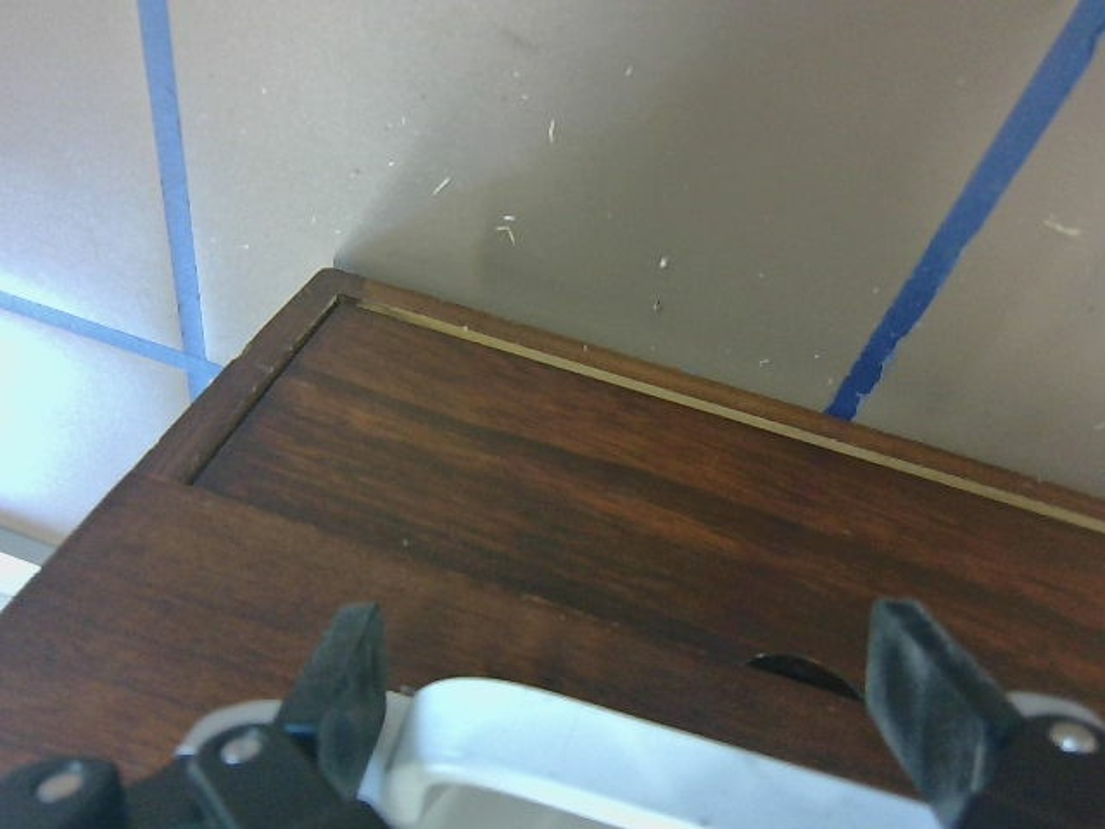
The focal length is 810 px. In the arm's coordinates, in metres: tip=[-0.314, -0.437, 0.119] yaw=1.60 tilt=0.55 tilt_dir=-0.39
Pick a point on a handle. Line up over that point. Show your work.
Handle: at (570, 734)
Spot straight below the gripper: (702, 285)
Gap right in the picture ≈ -0.005 m
Gap up in the picture ≈ -0.010 m
Picture right, in the arm's axes = (cos(yaw), sin(yaw)) = (cos(1.60), sin(1.60)) = (-0.029, 1.000)
Picture up, in the arm's axes = (-sin(yaw), cos(yaw)) = (-1.000, -0.029)
Move = gap right × picture right + gap up × picture up = -0.005 × (-0.029, 1.000) + (-0.010) × (-1.000, -0.029) = (0.010, -0.005) m
New position = tip + move = (-0.314, -0.437) + (0.010, -0.005) = (-0.304, -0.442) m
Distance to move = √(0.010² + (-0.005)²) = 0.011 m
Lined up to begin with (within 0.02 m)? 0.011 < 0.02, so yes
